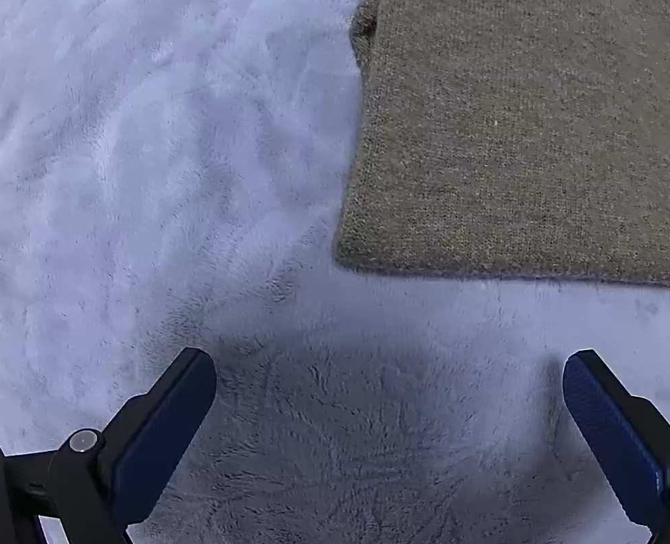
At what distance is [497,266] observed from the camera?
11.6 cm

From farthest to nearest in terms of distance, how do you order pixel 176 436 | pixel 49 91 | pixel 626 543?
pixel 49 91, pixel 626 543, pixel 176 436

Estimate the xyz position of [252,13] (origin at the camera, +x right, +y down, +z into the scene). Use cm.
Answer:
(-3.4, -9.5, 13.3)

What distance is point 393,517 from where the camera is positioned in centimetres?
12.2

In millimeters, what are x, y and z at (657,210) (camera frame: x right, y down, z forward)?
(110, -19, 111)

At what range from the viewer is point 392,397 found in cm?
12.4

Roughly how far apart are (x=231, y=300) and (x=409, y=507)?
0.089 metres

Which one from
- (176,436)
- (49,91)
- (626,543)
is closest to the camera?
(176,436)

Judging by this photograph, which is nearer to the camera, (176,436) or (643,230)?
(176,436)

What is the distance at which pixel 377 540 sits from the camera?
122 millimetres

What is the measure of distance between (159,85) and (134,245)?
59mm

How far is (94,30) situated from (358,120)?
0.415 ft

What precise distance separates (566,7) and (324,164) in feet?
0.374

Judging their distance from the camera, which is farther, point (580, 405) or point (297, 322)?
point (297, 322)

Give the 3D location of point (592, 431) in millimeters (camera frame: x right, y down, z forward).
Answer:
(64, 43, 87)

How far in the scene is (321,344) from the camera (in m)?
0.126

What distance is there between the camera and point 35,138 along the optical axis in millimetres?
136

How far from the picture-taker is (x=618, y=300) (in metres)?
0.119

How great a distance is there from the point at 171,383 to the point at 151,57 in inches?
4.67

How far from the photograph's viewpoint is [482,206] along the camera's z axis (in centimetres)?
11.7

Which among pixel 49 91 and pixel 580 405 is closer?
pixel 580 405

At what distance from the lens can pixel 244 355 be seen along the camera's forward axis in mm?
126

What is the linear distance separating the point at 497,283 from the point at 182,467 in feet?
0.398
